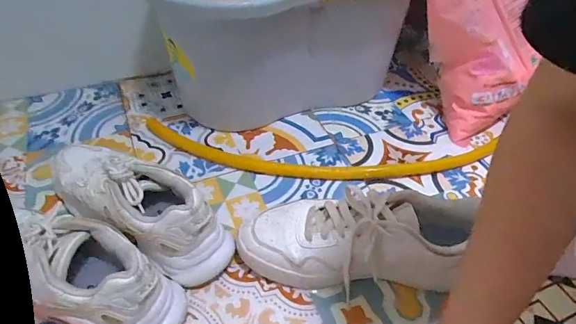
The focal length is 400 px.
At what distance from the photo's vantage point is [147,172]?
464 millimetres

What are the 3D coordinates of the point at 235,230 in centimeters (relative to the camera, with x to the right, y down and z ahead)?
(-6.8, 8.9, 52.6)

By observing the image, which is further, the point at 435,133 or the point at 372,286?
the point at 435,133

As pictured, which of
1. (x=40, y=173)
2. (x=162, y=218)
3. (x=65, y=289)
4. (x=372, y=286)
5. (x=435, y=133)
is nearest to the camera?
(x=65, y=289)

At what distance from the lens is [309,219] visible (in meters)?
0.466

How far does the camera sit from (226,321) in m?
0.444

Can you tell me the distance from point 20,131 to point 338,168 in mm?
498

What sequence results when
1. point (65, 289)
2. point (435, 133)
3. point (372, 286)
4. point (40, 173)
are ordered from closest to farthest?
point (65, 289)
point (372, 286)
point (40, 173)
point (435, 133)

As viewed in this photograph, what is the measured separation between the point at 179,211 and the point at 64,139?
1.097ft

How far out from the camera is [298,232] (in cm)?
46.0

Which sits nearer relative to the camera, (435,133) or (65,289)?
(65,289)

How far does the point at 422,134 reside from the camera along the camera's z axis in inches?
26.45

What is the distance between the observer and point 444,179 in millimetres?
597

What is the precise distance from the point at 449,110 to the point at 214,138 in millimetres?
389

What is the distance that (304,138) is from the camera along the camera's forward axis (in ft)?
2.138

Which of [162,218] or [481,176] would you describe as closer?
[162,218]

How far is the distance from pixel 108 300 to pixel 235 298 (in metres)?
0.143

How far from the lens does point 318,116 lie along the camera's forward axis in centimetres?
69.4

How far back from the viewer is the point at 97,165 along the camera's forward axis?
19.97 inches

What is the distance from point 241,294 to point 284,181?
0.180 m

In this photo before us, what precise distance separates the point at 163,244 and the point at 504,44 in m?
0.569

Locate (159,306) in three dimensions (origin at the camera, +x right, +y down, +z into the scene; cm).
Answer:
(-12.7, 14.3, 39.9)

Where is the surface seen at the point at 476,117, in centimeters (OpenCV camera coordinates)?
(29.8, -7.0, 63.8)
